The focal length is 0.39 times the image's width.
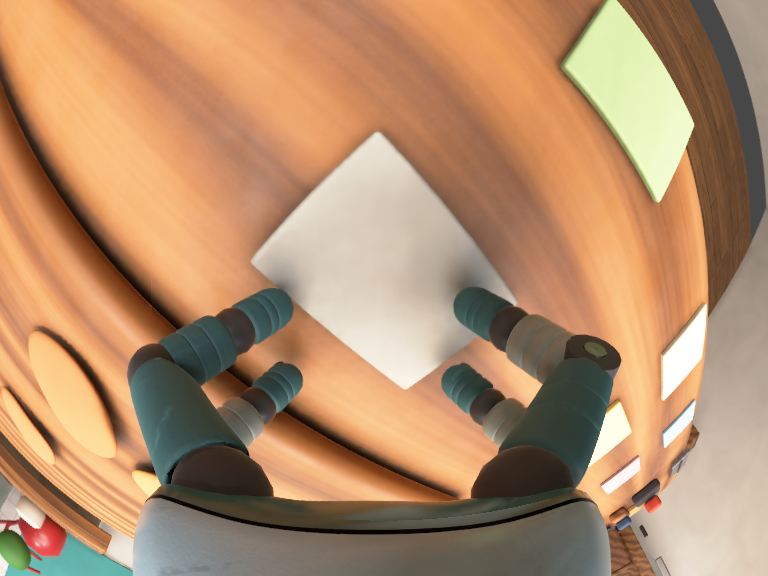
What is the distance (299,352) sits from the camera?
0.437 feet

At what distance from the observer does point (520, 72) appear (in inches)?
3.48

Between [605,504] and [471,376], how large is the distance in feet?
2.013

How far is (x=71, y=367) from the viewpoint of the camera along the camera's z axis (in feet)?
0.301

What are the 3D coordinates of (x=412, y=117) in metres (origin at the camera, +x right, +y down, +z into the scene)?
(0.010, -0.062, 0.096)

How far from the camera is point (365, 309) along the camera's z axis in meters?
0.120

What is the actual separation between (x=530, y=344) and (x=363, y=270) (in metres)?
0.065

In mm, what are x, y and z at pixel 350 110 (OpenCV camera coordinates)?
(-12, -64, 93)

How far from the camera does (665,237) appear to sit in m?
0.124

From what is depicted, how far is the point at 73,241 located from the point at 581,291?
0.255 metres

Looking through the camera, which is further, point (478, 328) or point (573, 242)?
point (573, 242)

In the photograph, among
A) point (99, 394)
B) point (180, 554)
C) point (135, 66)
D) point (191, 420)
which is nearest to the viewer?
point (180, 554)

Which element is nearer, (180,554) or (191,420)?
(180,554)

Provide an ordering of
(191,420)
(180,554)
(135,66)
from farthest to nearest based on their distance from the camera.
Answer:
(135,66) → (191,420) → (180,554)

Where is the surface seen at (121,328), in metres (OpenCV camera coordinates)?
(-0.118, 0.018, 0.095)

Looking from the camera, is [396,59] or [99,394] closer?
[396,59]

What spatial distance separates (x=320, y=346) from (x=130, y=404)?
12.1 cm

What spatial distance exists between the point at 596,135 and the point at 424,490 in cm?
24.2

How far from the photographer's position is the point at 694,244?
128mm

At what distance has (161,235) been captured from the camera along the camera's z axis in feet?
0.341

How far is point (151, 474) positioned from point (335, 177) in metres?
0.225

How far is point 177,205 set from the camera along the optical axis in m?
0.100

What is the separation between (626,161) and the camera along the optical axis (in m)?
0.105
